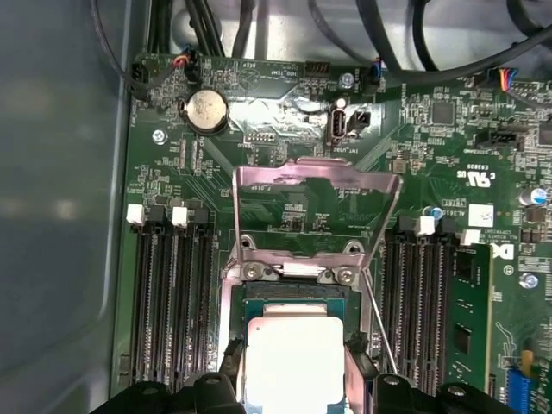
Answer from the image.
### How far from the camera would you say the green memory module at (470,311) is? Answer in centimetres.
15.4 centimetres

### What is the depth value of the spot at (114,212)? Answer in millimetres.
168 millimetres

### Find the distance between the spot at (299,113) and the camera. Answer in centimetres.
17.8 centimetres

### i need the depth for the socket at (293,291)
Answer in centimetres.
15.8 centimetres

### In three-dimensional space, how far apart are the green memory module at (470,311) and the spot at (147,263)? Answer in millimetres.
154 millimetres

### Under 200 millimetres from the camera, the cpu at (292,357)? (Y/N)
Y

